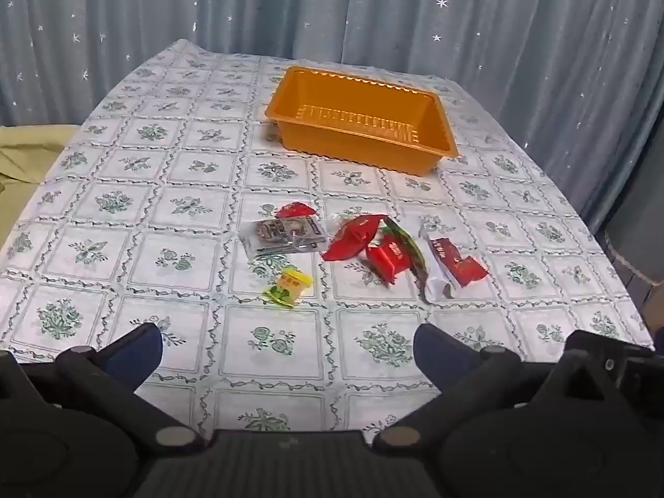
Q: Can you estimate how wide the red sweet located at [350, 240] actually is?
A: 3.2cm
Q: Distance of the orange tray from the lens?
A: 65.5cm
Q: please estimate depth for the red sweet located at [350, 240]
A: 38.5cm
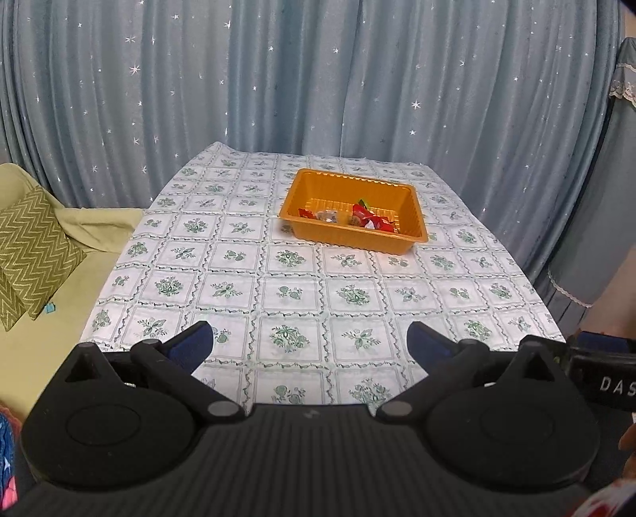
Q: Can you estimate how wide the orange tray actually is?
A: 27.5cm
Q: Distance of the orange tray from the lens?
A: 68.7cm
Q: please estimate depth for the floral-patterned cloth
A: 42.2cm
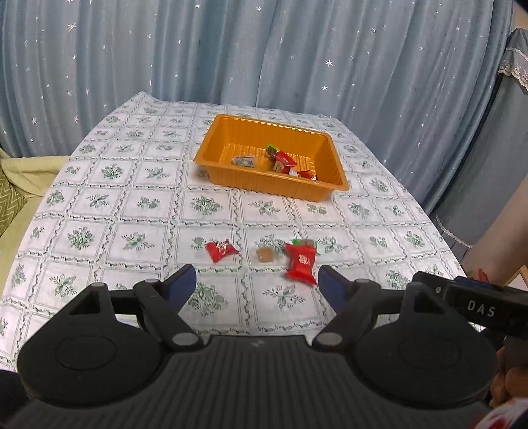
Q: Distance of the orange tray from the lens?
A: 56.0cm
Q: please estimate depth for the small red candy located at [218, 249]
A: 33.0cm
